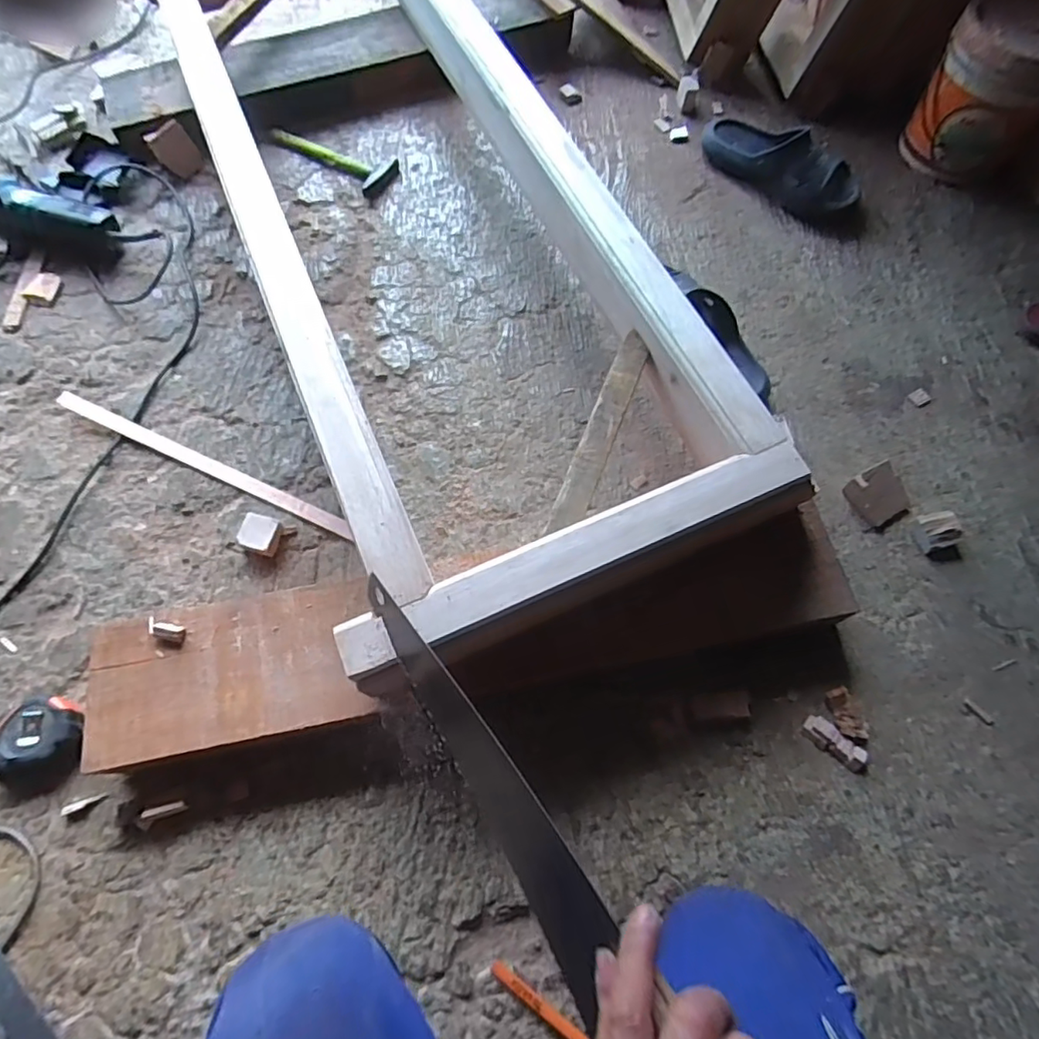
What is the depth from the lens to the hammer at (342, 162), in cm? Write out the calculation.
Edge pixels: (270, 140), (399, 173)
Real size across the view ≈ 22.6 cm
Apparent size = √((399 − 270)² + (173 − 140)²) = 133 px
Focal length ≈ 590 px
Depth = focal length × real size / apparent size = 590 × 22.6 / 133 = 100.3 cm
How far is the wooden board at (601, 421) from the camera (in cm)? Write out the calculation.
Edge pixels: (635, 331), (552, 533)
Real size across the view ≈ 24.2 cm
Apparent size = √((635 − 552)² + (533 − 331)²) = 218 px
Depth = focal length × real size / apparent size = 590 × 24.2 / 218 = 65.5 cm
